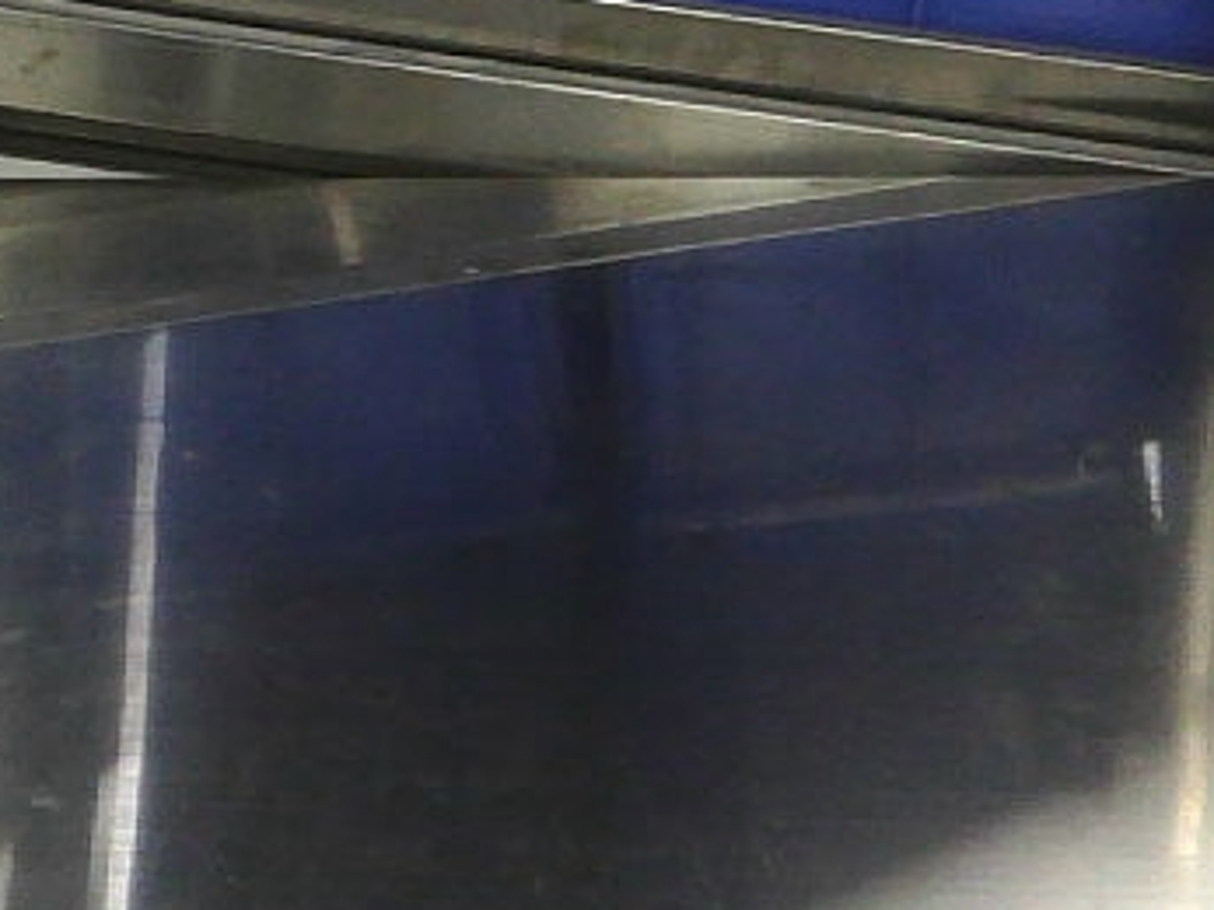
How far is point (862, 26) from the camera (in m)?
0.731
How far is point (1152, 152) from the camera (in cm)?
71.6
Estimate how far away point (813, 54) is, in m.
0.709
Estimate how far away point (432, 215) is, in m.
0.699
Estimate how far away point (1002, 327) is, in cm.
77.6
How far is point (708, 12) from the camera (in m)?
0.728
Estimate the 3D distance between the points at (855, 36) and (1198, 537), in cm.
27.1
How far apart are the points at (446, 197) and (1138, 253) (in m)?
0.315
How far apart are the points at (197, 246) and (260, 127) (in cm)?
5.8
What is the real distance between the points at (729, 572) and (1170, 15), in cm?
46.6
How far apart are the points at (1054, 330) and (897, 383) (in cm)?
7.3
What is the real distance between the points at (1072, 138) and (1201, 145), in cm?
5.4
